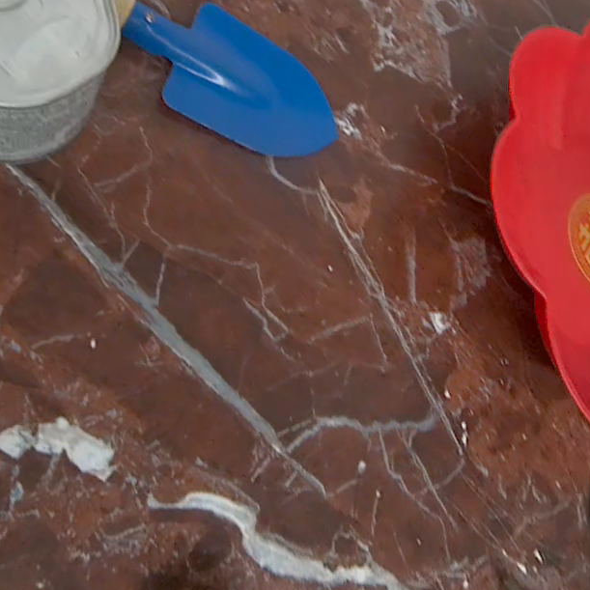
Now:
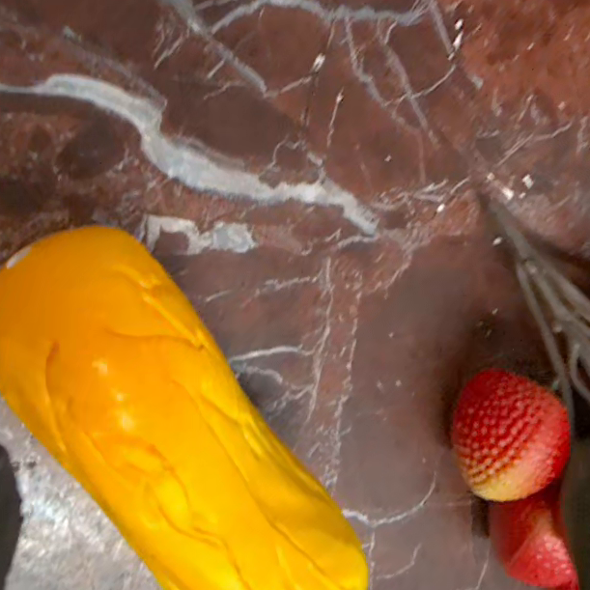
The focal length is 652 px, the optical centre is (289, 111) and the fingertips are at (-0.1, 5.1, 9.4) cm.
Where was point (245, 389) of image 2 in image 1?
out of view
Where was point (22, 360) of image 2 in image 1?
out of view
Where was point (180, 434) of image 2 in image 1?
out of view
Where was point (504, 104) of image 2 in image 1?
[509, 488]
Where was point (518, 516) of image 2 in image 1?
out of view
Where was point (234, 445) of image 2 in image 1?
out of view
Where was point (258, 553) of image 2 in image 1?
out of view
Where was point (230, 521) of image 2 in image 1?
out of view
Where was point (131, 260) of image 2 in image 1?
out of view
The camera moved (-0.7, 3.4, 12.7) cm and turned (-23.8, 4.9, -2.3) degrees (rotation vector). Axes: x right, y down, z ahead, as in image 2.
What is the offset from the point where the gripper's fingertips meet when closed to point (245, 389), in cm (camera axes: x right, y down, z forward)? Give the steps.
In image 1: out of view, so can't triangulate
Estimated depth ~ 19.6 cm
Right of the camera ~ -1.3 cm
Down from the camera ~ 7.8 cm
Offset = (right, down, depth) - fingertips = (-1.3, 7.8, 19.6) - (-0.1, 5.1, 9.4) = (-1.2, 2.7, 10.2) cm
Between the fingers? no
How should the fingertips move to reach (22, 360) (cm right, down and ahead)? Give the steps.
In image 1: out of view, so can't triangulate
Estimated depth ~ 13.5 cm
Right of the camera ~ -5.5 cm
Down from the camera ~ 4.8 cm
Offset = (right, down, depth) - fingertips = (-5.5, 4.8, 13.5) - (-0.1, 5.1, 9.4) = (-5.4, -0.3, 4.1) cm
Between the fingers? no
